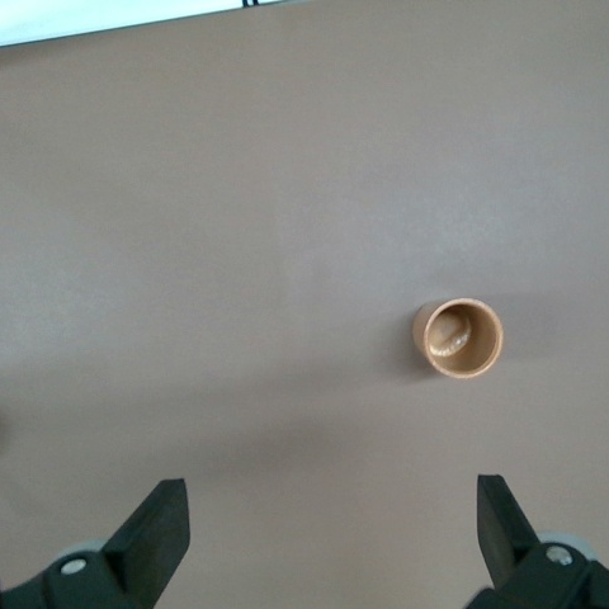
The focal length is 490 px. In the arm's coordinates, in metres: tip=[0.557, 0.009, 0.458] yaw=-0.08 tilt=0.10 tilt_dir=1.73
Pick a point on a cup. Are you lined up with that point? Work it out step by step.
Cup: pixel (457, 333)
Going straight down, the gripper lands at: (362, 346)
Offset right in the picture ≈ 0.116 m
Offset up in the picture ≈ 0.018 m
Picture right, in the arm's axes = (cos(yaw), sin(yaw)) = (cos(-0.08), sin(-0.08)) = (0.997, -0.080)
Picture up, in the arm's axes = (-sin(yaw), cos(yaw)) = (0.080, 0.997)
Move = offset right × picture right + offset up × picture up = 0.116 × (0.997, -0.080) + 0.018 × (0.080, 0.997) = (0.117, 0.009) m
Target = tip + move = (0.557, 0.009) + (0.117, 0.009) = (0.674, 0.018) m
Length of the move = √(0.117² + 0.009²) = 0.117 m
Lined up (within 0.02 m)? 0.117 ≥ 0.02, so no
